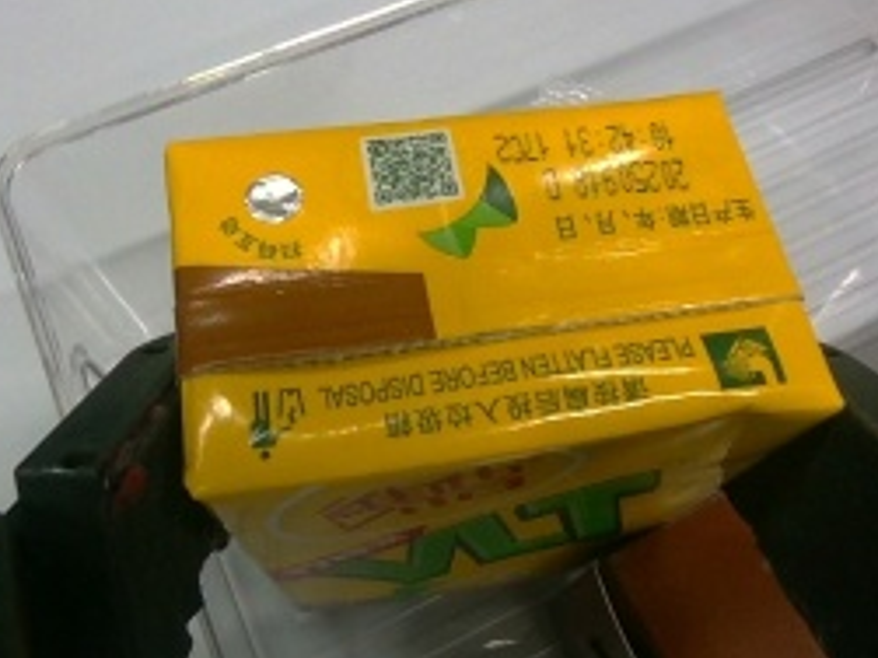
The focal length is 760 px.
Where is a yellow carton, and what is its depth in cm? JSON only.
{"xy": [498, 351], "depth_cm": 7.0}
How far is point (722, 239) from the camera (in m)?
0.076
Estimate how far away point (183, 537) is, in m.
0.079
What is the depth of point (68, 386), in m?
0.196
